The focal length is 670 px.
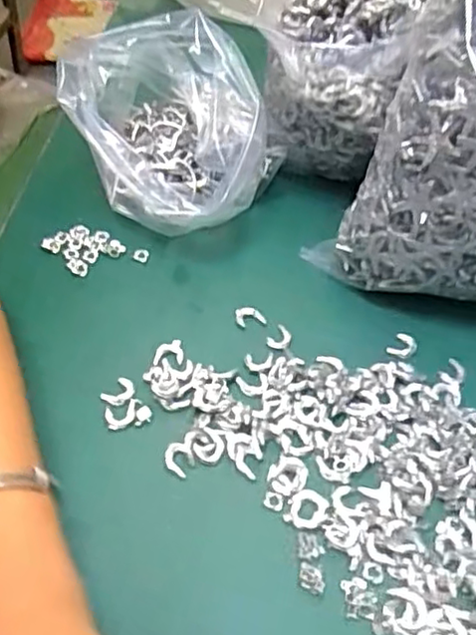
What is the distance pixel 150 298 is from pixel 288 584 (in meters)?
0.195

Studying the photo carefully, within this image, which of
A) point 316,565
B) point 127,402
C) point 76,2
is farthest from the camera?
point 76,2

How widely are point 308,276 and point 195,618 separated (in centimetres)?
23.7

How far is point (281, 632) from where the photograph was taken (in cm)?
31.9

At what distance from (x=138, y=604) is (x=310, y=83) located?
0.334 metres

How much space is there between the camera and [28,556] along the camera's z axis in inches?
9.98

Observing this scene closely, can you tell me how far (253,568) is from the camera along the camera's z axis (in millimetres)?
336

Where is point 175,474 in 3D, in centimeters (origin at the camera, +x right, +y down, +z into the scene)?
(-3.4, 8.3, 36.2)

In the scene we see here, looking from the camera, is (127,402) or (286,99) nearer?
(127,402)

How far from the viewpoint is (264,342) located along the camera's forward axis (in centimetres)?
42.6

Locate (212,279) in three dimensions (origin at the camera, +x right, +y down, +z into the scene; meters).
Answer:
(-0.018, -0.026, 0.461)

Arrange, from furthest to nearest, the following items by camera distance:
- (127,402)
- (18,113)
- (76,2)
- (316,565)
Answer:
1. (76,2)
2. (18,113)
3. (127,402)
4. (316,565)

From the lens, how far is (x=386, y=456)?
38.3cm

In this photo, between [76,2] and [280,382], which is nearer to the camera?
[280,382]

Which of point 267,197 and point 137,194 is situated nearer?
point 137,194

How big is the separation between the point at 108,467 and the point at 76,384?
0.055 meters

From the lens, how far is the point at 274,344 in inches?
16.74

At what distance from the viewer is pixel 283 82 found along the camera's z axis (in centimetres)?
47.7

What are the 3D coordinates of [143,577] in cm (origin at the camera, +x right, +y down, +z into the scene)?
(-4.6, 12.4, 32.5)

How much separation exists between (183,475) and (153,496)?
2.0 centimetres

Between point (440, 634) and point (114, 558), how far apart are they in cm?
15.5

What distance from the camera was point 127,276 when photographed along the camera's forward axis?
17.78 inches

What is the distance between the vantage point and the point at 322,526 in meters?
0.352
